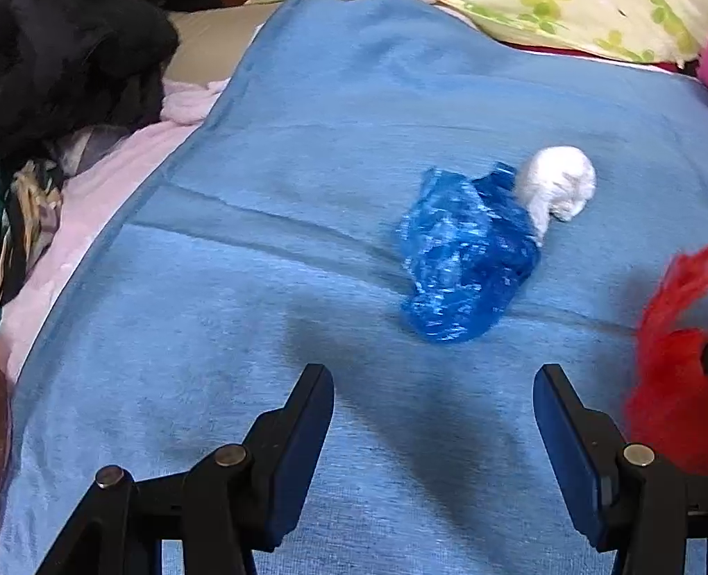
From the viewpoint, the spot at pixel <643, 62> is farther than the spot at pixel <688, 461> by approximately 419 millimeters.
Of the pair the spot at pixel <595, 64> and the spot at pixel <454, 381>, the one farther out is the spot at pixel <595, 64>.
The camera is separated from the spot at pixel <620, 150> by 320 millimeters.
